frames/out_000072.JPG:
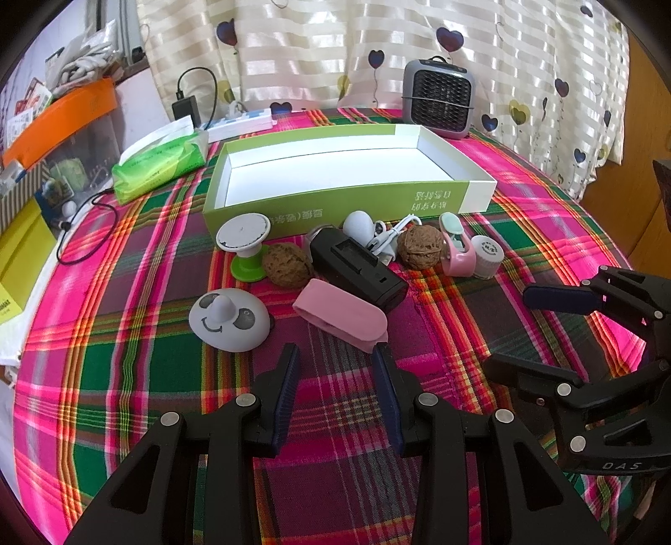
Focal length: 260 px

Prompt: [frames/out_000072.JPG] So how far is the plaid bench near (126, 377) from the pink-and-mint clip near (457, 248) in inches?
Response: 9.0 inches

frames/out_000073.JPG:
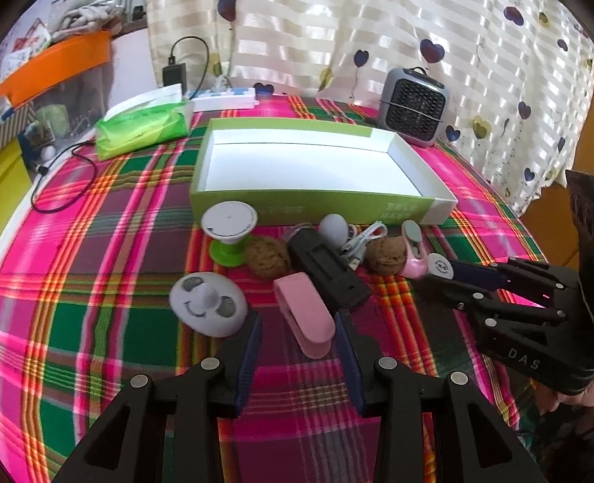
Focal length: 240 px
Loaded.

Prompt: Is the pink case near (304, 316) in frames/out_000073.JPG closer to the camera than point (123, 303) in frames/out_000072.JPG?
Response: Yes

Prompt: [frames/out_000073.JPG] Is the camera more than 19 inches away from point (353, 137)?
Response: No

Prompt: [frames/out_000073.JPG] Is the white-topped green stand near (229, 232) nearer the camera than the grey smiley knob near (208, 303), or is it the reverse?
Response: The grey smiley knob

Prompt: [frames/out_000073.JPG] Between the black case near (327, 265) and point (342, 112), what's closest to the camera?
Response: The black case near (327, 265)

